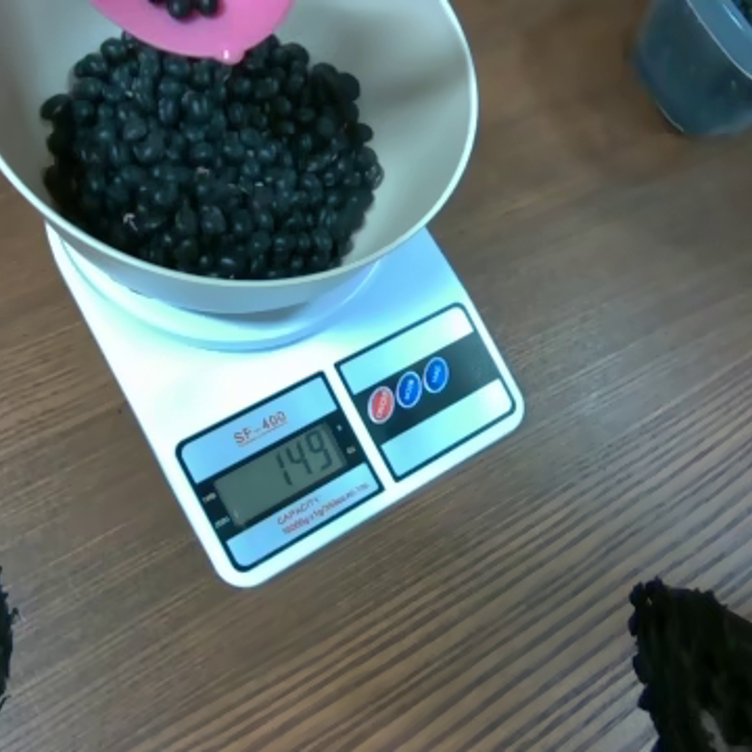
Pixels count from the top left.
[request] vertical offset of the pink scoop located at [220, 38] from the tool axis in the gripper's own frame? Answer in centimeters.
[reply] Up: 7.5 cm
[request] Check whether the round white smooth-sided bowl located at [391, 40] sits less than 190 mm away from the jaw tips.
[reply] No
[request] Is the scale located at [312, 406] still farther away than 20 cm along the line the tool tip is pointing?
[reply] No
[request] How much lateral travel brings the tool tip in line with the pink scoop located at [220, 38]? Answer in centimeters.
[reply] Left: 3.5 cm
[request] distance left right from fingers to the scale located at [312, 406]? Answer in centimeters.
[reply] Left: 1.2 cm
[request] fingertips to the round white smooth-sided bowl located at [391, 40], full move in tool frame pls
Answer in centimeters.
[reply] Right: 2.0 cm, up: 7.5 cm, forward: 23.2 cm
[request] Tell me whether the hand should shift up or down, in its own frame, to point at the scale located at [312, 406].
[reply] Down
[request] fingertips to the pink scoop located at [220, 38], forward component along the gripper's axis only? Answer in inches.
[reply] 5.9 in
